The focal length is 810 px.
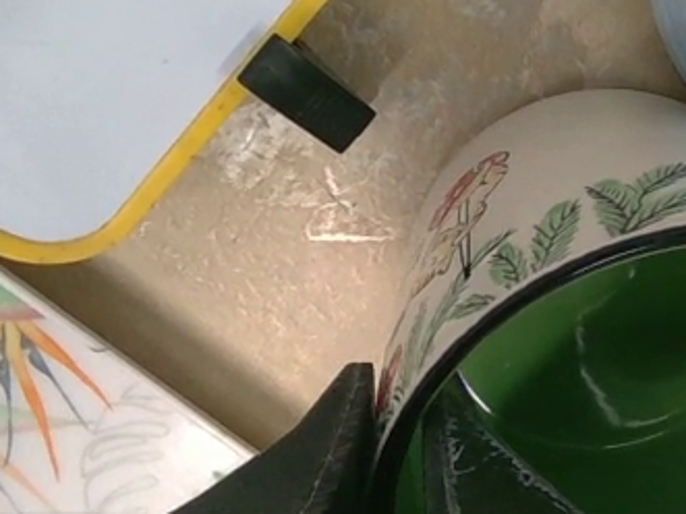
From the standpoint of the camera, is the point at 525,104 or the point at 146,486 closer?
the point at 525,104

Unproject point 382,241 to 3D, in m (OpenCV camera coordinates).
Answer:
(0.011, -0.004, 0.221)

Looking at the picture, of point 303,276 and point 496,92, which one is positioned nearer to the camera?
point 496,92

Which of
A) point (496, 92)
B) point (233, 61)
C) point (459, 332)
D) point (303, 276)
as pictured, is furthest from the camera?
point (303, 276)

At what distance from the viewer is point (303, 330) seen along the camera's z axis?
9.13 inches

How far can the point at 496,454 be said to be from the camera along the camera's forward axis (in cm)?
9.7

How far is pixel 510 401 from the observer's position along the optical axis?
0.698 feet

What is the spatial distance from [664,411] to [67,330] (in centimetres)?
16.5

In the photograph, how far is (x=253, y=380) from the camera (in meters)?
0.239

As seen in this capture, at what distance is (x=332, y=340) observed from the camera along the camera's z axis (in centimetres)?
23.2

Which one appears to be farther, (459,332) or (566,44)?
(566,44)

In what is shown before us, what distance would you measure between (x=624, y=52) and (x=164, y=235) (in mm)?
132

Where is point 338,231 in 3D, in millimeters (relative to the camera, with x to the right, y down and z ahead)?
(-1, -7, 222)

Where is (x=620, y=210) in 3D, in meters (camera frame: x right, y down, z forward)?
(0.038, -0.006, 0.106)

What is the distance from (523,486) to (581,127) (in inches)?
3.71

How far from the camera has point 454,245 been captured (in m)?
0.139

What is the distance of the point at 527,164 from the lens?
14.9cm

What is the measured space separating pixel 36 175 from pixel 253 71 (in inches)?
2.11

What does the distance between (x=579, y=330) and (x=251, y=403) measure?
9.7cm

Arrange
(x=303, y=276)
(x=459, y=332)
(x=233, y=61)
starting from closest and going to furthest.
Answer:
(x=459, y=332), (x=233, y=61), (x=303, y=276)

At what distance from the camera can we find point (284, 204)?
0.221 metres

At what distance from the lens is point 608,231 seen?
0.101 m
